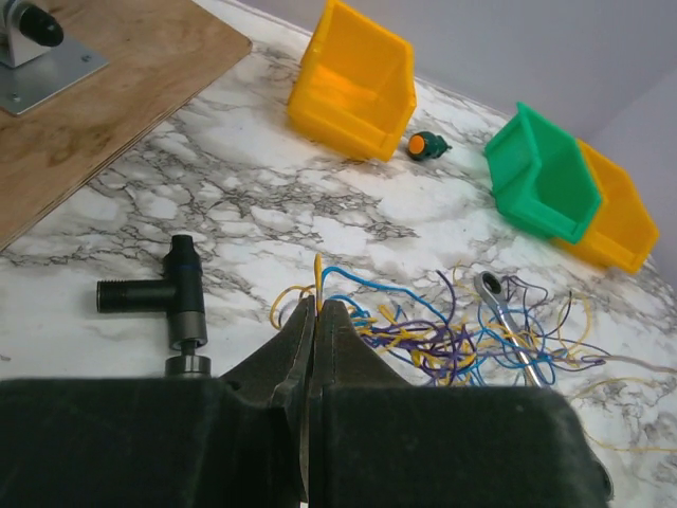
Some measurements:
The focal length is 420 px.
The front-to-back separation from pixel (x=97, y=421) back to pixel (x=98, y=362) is 8.3 inches.
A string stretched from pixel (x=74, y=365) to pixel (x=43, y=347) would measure 0.8 inches.
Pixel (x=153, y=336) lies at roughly 10.4 inches from the camera.
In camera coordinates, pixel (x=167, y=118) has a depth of 14.5 inches.
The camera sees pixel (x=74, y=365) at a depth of 9.2 inches.
